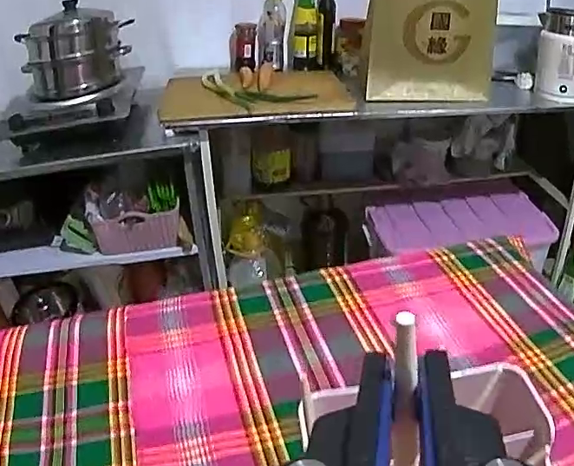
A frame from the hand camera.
Camera distance of the steel counter located at x=280, y=118? Round it.
In camera coordinates, the steel counter located at x=280, y=118 has a depth of 110 cm.
If you measured straight from the steel counter located at x=280, y=118 to the steamer pot located at x=71, y=55 with a ruler, what would you get? Round it.
A string stretched from the steel counter located at x=280, y=118 to the steamer pot located at x=71, y=55 would measure 52 cm.
From the camera, how far is the steamer pot located at x=71, y=55? Round it.
The depth at the steamer pot located at x=71, y=55 is 111 cm.
the pale pink utensil holder located at x=517, y=397 or the plaid tablecloth located at x=106, y=414 nearer to camera
Of the pale pink utensil holder located at x=517, y=397 and the plaid tablecloth located at x=106, y=414, the lower depth value goes to the pale pink utensil holder.
Is the kettle located at x=570, y=55 at less than 76 cm from the camera? Answer yes or no.
No.
Which of point x=271, y=198 and the paper bag located at x=430, y=36 is at the front, depth-wise?
Of the two, point x=271, y=198 and the paper bag located at x=430, y=36, the one nearest the camera is the paper bag located at x=430, y=36.
Distance, the paper bag located at x=430, y=36 to the plaid tablecloth located at x=106, y=414? Round it.
As the crow flies, the paper bag located at x=430, y=36 to the plaid tablecloth located at x=106, y=414 is 97 cm.
